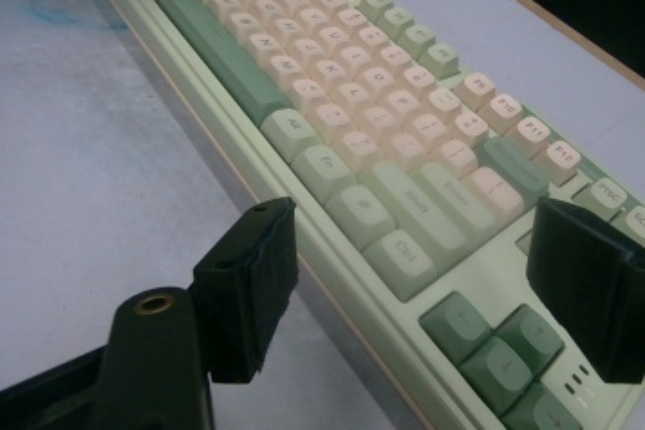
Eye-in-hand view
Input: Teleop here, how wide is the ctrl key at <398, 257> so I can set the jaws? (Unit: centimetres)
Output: 2.2 cm
